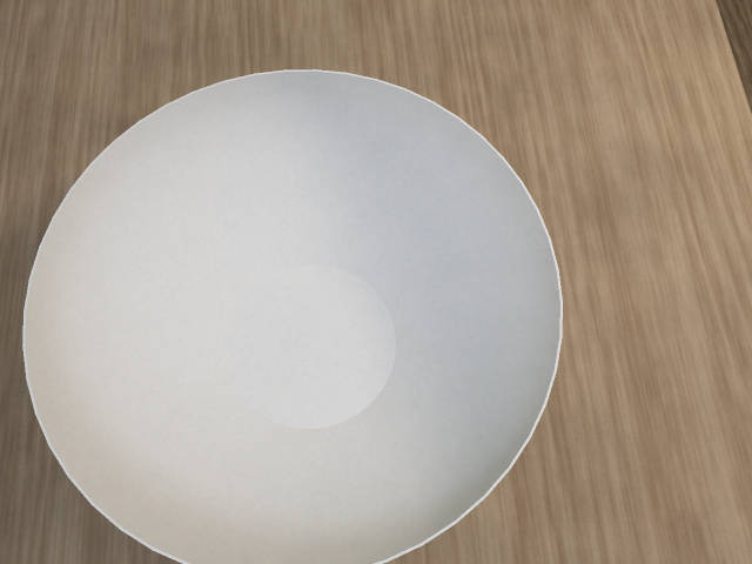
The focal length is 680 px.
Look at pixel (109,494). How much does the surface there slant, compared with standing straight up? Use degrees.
16 deg
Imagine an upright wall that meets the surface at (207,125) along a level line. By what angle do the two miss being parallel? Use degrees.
18 deg
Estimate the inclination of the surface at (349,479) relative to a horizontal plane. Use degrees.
38 deg
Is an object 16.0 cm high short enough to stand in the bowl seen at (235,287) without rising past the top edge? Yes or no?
No
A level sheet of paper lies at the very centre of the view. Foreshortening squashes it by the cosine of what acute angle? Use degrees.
21 deg
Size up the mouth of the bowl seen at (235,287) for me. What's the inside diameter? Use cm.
25.0 cm
